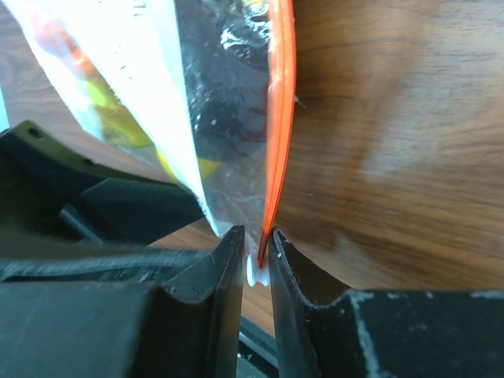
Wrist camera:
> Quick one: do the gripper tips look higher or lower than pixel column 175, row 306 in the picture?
The gripper tips are higher in the picture.
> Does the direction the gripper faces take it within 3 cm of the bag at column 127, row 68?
Nope
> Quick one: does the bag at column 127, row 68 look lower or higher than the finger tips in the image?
In the image, the bag at column 127, row 68 appears higher than the finger tips.
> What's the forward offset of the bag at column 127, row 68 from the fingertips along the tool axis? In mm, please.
Estimated 38 mm.
